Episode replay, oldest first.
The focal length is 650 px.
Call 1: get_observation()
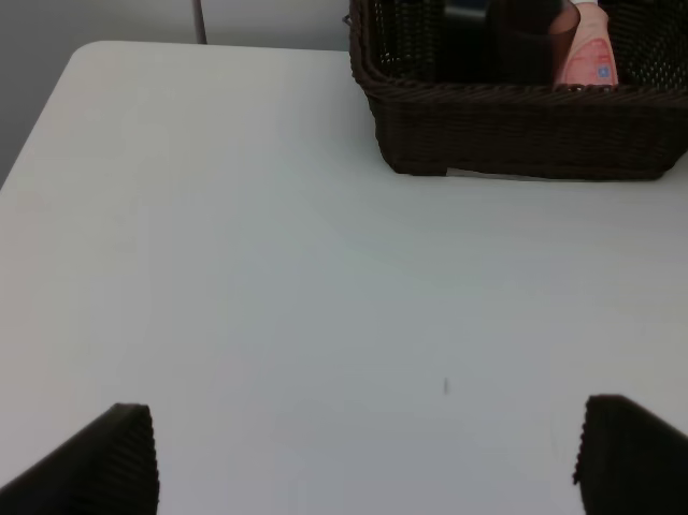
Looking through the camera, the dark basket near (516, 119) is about 0.476 m away.
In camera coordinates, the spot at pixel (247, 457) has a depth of 0.384 m.
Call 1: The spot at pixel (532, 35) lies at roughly 0.517 m from the camera.
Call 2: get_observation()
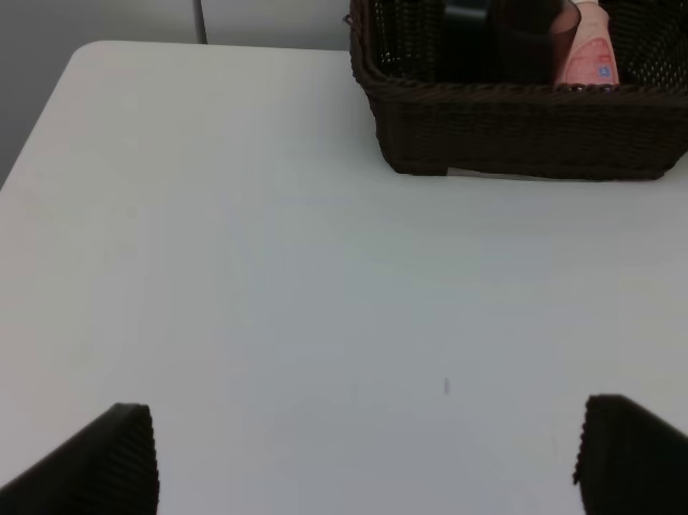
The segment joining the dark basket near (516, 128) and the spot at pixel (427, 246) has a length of 0.109 m.
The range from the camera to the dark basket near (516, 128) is 0.486 m.
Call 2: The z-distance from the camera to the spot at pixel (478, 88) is 0.456 m.
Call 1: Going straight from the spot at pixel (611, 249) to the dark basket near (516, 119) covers 0.123 m.
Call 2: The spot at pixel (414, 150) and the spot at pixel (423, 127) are 0.029 m apart.
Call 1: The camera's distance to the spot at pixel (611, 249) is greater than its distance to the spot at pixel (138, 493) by 0.383 m.
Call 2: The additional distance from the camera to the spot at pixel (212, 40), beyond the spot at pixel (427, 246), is 0.182 m.
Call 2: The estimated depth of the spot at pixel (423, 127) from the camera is 0.487 m.
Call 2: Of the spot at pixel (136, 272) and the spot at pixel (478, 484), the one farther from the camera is the spot at pixel (136, 272).
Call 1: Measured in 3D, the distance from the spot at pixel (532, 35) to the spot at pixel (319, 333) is 0.290 m.
